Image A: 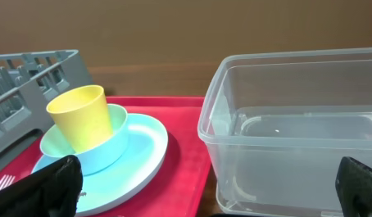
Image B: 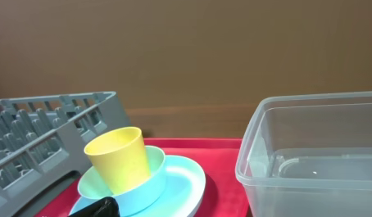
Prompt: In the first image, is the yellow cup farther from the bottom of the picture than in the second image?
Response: yes

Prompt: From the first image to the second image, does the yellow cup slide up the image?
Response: no

